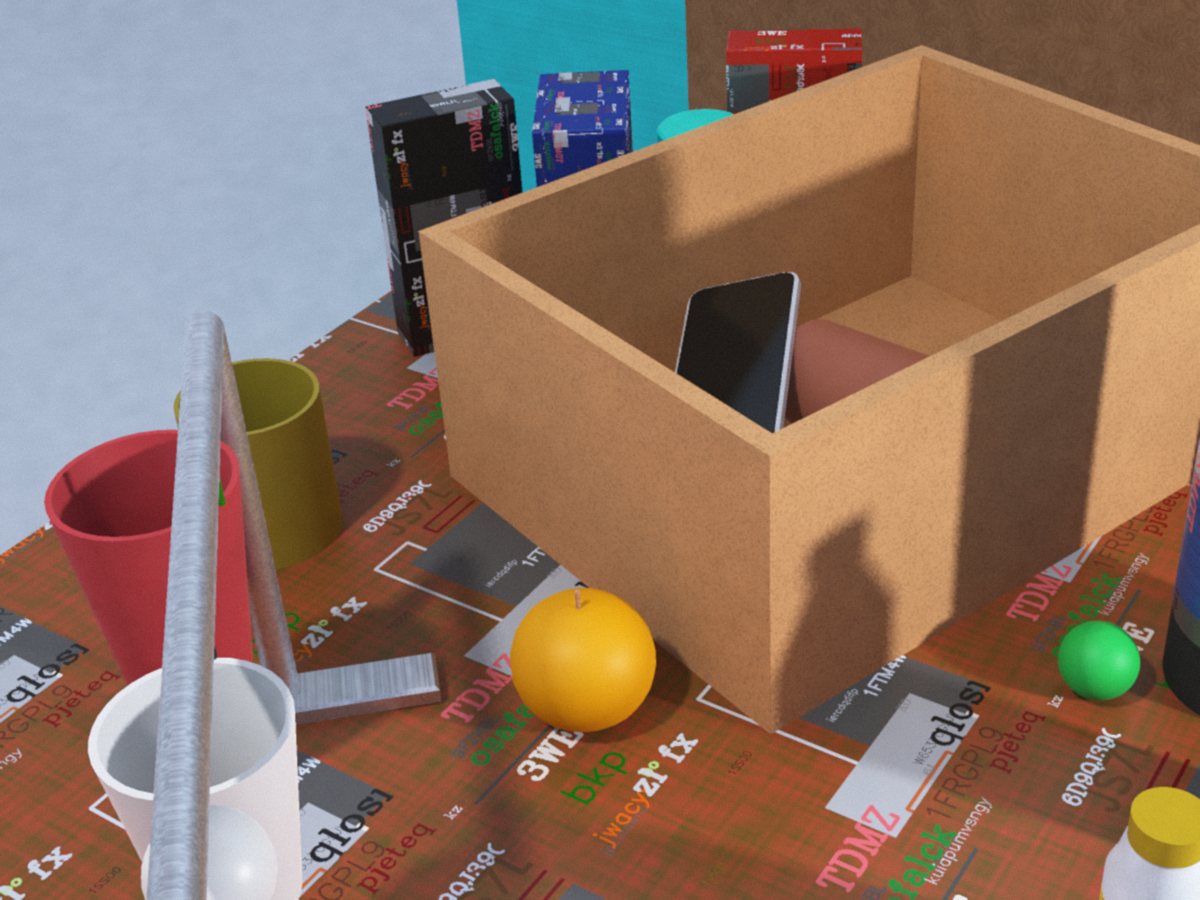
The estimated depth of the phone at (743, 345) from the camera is 103 centimetres.
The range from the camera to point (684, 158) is 105 centimetres.
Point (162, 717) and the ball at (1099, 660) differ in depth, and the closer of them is point (162, 717).
